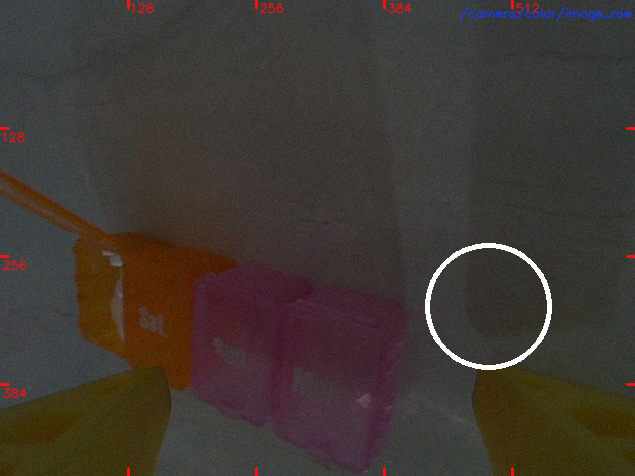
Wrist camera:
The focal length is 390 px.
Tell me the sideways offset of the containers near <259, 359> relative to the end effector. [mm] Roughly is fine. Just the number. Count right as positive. -15
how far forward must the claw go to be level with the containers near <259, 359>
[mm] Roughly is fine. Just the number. 6
